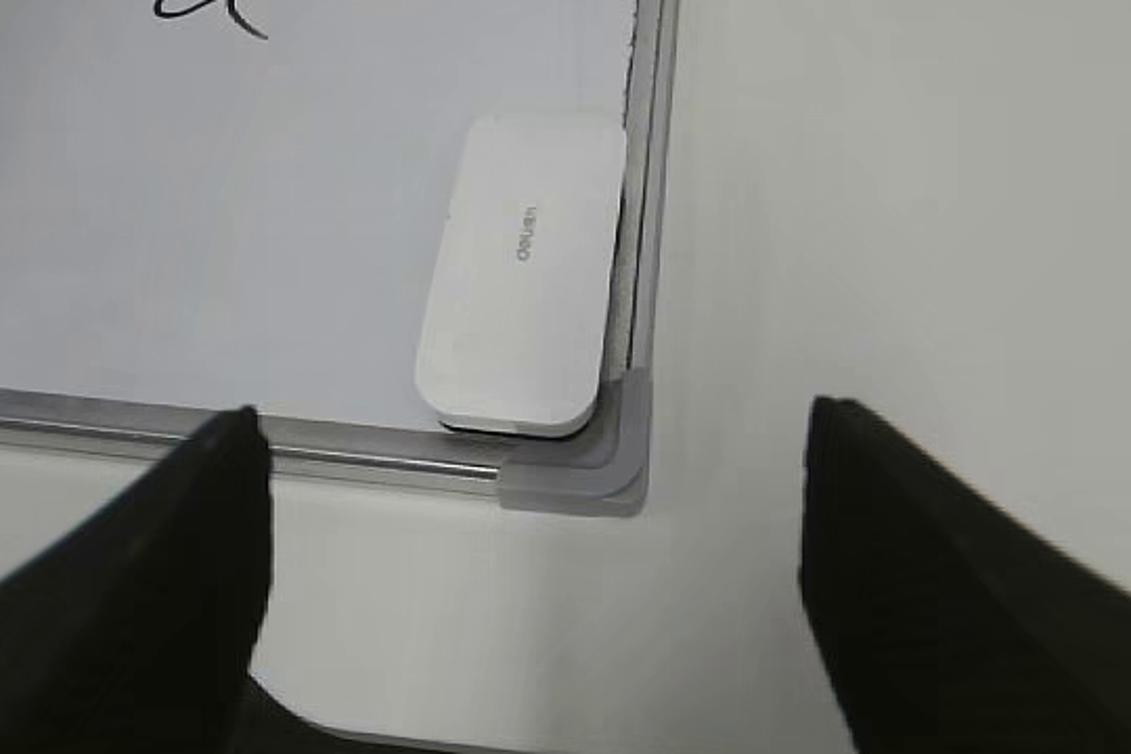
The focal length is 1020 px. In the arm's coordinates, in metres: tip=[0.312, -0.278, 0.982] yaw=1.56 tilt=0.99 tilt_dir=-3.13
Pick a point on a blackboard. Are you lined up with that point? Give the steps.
Blackboard: pixel (654, 112)
Where the gripper would land, going straight down: (546, 743)
Error right in the picture: about 0.050 m
Error up in the picture: about 0.245 m
Picture right, in the arm's axes = (cos(yaw), sin(yaw)) = (cos(1.56), sin(1.56)) = (0.011, 1.000)
Picture up, in the arm's axes = (-sin(yaw), cos(yaw)) = (-1.000, 0.011)
Move = error right * picture right + error up * picture up = 0.050 * (0.011, 1.000) + 0.245 * (-1.000, 0.011) = (-0.244, 0.053) m
Goal = tip + move = (0.312, -0.278) + (-0.244, 0.053) = (0.068, -0.225) m
Distance to move = sqrt((-0.244)^2 + 0.053^2) = 0.250 m
Lined up (within 0.02 m)? 0.250 >= 0.02, so no
